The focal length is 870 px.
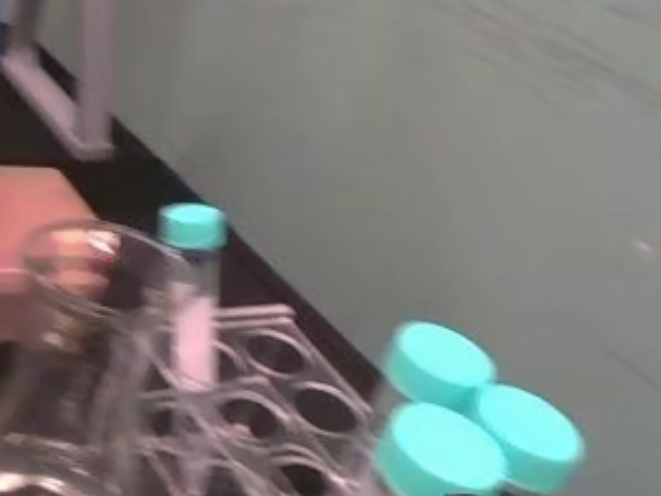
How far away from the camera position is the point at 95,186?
58.8 cm

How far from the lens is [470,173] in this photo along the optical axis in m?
0.804

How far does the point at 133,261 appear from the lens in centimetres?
23.6

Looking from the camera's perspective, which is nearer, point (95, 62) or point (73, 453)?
point (73, 453)

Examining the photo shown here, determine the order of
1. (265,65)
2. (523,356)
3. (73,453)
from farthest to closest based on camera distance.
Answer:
1. (265,65)
2. (523,356)
3. (73,453)

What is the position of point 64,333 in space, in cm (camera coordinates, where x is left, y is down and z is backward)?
(6.3, 2.0, -20.1)

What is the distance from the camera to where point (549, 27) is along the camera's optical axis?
739 millimetres

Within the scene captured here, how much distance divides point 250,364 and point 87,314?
17.1 cm

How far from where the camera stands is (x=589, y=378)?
73.8 cm

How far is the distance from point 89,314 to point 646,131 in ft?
1.915

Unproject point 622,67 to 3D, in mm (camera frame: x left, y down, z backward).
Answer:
(-224, -141, -697)

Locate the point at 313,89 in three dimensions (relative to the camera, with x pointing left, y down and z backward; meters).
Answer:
(0.020, -0.172, -0.940)

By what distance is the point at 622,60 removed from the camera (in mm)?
697

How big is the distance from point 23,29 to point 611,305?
52.8cm

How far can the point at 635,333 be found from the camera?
70.7 cm

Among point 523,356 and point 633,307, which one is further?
point 523,356

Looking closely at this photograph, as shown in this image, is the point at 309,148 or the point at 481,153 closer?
the point at 481,153

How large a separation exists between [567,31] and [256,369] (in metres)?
0.484

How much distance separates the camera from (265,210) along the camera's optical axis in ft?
3.323

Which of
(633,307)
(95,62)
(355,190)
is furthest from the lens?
(355,190)

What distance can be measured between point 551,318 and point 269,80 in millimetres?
426

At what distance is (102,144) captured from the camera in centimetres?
62.6

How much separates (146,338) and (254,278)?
35.6 cm
